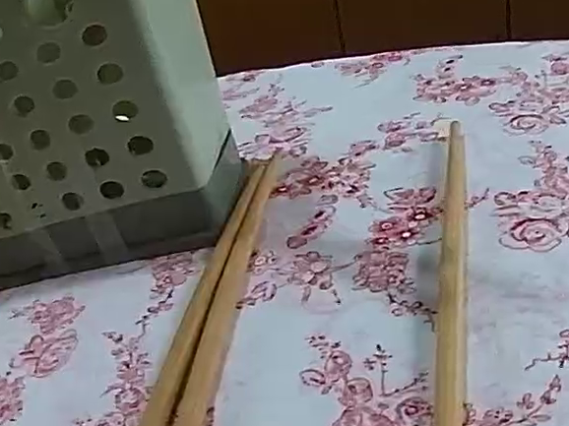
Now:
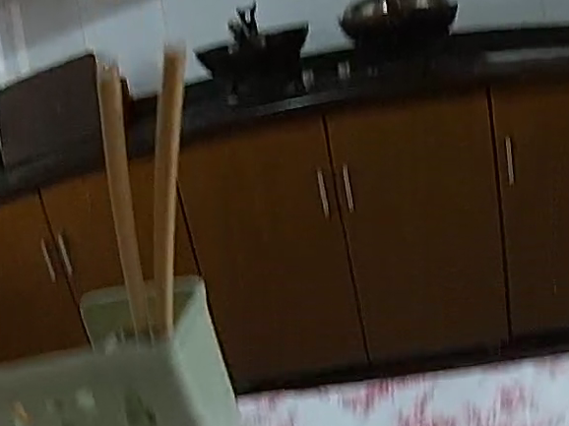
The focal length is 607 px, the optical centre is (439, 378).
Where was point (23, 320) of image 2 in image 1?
out of view
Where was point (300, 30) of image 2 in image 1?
out of view
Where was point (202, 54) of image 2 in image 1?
out of view
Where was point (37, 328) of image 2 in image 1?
out of view
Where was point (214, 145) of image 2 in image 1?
out of view
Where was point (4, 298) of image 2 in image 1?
out of view
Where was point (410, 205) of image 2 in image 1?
out of view
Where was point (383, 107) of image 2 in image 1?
out of view
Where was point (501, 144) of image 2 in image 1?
out of view
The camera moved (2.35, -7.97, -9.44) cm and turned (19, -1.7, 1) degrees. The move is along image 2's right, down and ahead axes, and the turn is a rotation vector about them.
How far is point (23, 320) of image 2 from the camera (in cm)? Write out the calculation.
Match in image 1: out of view, so can't triangulate
Estimated depth ≈ 141.0 cm
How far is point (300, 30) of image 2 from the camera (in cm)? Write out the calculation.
Match in image 1: out of view, so can't triangulate
Estimated depth ≈ 136.4 cm
